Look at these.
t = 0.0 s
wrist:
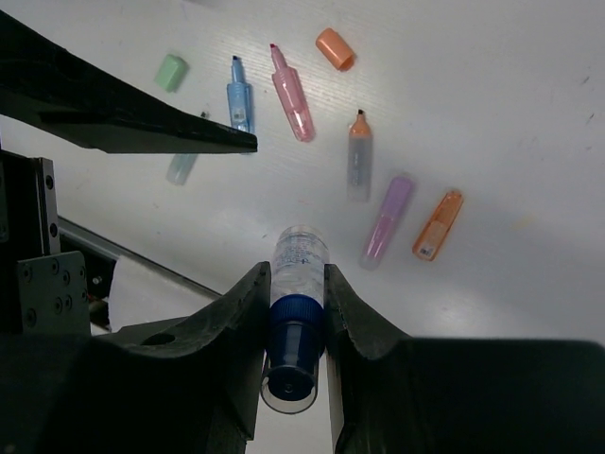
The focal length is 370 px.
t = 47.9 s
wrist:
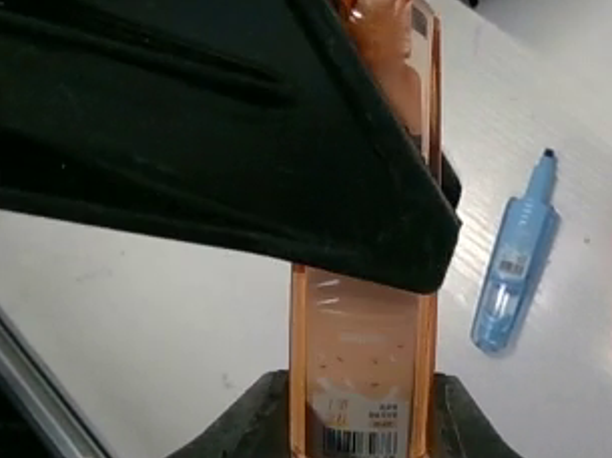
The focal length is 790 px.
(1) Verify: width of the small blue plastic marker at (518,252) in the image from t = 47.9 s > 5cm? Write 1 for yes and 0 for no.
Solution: 0
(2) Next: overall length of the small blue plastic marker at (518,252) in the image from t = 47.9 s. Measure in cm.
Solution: Around 11.4cm, longest side.
